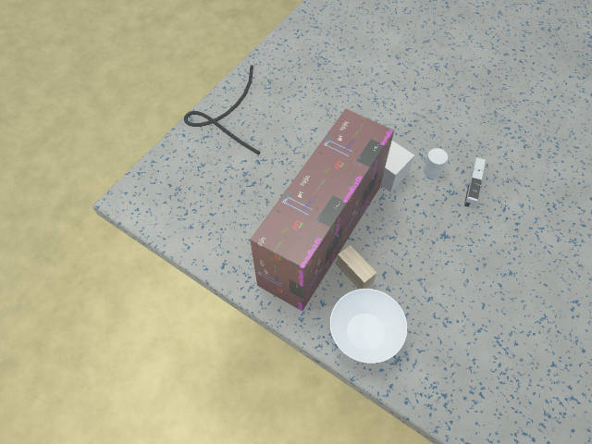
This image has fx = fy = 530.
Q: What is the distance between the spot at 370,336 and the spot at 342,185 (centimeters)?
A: 20.5cm.
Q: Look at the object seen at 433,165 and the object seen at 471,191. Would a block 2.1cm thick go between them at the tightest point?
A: Yep.
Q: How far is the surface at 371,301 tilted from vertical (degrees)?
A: 40°.
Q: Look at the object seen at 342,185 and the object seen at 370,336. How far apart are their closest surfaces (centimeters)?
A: 3.9cm.
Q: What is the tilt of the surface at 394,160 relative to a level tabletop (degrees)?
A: 0°.
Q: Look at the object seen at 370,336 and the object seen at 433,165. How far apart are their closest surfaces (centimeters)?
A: 23.0cm.
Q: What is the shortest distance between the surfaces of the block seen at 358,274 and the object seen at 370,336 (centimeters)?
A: 1.1cm.
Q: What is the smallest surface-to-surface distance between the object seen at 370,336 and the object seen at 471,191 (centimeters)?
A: 21.0cm.
